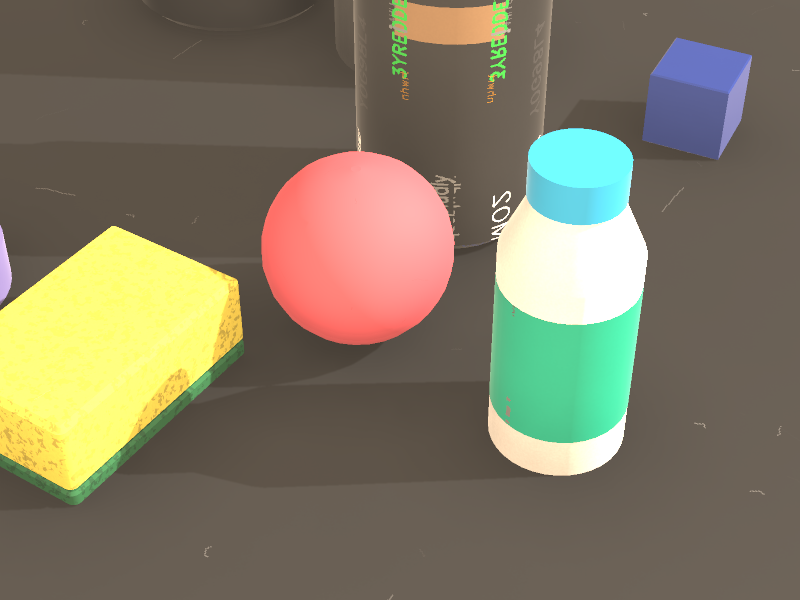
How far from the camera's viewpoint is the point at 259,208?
590 mm

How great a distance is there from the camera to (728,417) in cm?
50.0

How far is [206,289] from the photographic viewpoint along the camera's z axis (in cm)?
49.8

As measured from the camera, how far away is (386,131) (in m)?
0.539

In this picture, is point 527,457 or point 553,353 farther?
point 527,457

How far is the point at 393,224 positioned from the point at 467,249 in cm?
8.9

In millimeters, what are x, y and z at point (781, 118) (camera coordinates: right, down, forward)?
(163, -78, 638)

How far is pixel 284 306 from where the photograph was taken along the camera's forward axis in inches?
19.94

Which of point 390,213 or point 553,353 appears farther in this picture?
point 390,213

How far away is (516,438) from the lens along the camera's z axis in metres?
0.476

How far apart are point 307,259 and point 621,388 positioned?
110 millimetres

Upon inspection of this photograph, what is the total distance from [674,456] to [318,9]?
1.054ft

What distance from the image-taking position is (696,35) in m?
0.692

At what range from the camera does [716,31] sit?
69.5cm

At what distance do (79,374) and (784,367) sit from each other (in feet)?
0.787

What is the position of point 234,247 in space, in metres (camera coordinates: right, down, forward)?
(-0.063, -0.020, 0.570)

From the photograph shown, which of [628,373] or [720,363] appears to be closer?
[628,373]

